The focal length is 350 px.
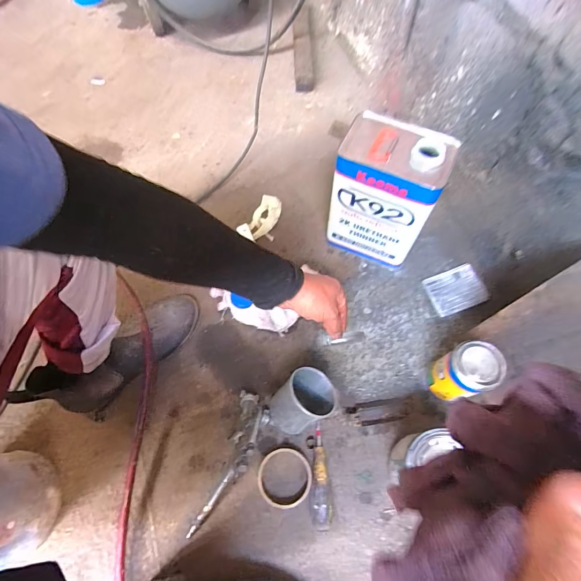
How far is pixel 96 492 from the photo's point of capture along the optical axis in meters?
0.578

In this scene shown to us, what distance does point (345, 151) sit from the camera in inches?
21.86

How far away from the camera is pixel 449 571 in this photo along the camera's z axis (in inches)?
4.33

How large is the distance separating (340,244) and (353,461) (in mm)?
406

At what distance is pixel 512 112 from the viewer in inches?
21.83

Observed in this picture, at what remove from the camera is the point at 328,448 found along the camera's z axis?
0.595 metres

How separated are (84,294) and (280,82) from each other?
82.1cm

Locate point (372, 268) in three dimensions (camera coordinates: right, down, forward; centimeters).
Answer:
(17.0, -4.5, 72.7)

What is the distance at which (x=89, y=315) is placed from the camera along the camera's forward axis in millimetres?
454

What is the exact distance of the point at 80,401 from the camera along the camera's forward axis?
0.564 metres

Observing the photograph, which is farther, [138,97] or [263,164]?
[138,97]

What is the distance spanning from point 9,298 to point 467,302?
0.708 m

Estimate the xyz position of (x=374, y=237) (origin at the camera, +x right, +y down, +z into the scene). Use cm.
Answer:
(15.6, -9.8, 65.6)

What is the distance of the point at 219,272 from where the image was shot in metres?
0.384

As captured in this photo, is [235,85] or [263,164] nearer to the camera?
[263,164]

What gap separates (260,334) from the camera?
0.677m

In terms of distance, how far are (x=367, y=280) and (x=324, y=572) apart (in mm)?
493

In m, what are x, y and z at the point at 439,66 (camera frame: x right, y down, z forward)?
(0.287, -0.430, 0.676)

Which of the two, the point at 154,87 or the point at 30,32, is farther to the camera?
the point at 30,32

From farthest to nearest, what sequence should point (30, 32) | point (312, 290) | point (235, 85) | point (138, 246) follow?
point (30, 32) > point (235, 85) > point (312, 290) > point (138, 246)

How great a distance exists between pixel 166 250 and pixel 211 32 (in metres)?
1.005

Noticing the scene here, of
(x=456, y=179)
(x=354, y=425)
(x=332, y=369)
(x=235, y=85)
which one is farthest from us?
(x=235, y=85)

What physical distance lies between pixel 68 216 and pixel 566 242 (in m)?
0.653
